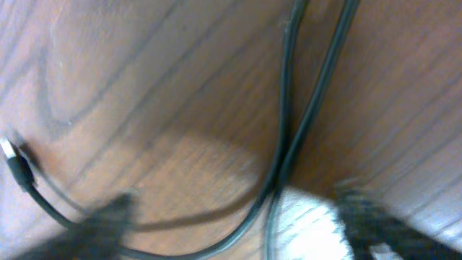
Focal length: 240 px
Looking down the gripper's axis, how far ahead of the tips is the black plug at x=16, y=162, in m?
0.058m.
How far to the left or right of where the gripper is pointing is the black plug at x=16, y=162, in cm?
14.1cm to the left.
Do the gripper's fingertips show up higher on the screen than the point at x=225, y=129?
No.
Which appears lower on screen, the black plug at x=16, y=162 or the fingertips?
The fingertips.
